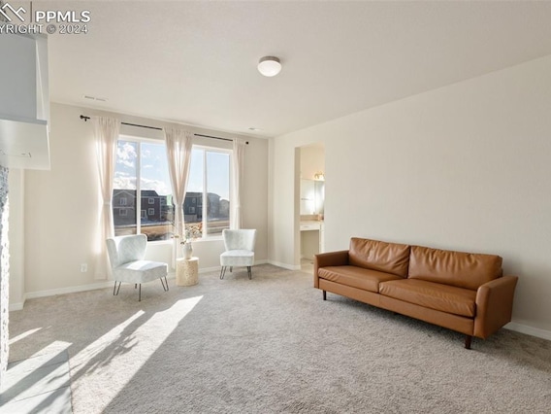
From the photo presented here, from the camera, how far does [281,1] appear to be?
221cm

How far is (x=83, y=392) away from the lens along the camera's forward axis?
85.1 inches

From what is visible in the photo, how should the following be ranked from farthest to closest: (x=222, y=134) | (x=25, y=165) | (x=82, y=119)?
(x=222, y=134), (x=82, y=119), (x=25, y=165)

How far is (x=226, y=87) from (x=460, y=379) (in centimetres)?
375

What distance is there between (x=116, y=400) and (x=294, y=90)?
3.57 meters

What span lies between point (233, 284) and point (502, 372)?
356cm

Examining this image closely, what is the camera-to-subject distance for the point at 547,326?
9.72ft

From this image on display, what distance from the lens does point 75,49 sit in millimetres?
2898

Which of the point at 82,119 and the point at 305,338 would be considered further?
the point at 82,119

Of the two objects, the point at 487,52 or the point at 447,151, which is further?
the point at 447,151

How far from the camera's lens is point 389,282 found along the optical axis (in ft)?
11.2

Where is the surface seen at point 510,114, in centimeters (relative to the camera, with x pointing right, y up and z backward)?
(248, 98, -318)

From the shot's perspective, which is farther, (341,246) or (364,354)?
(341,246)

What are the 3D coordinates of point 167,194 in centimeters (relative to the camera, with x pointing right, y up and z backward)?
(-191, 21, -542)

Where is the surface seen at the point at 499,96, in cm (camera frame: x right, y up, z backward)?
(241, 119, -326)

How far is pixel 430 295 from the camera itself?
117 inches

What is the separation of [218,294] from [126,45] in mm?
3204

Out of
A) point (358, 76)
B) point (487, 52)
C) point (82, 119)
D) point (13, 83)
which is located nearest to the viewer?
point (13, 83)

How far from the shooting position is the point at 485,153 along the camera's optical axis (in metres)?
3.37

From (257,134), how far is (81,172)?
320 cm

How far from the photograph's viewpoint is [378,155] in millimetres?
4465

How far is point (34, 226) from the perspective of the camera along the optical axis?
4.25 m

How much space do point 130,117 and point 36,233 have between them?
2.19 meters
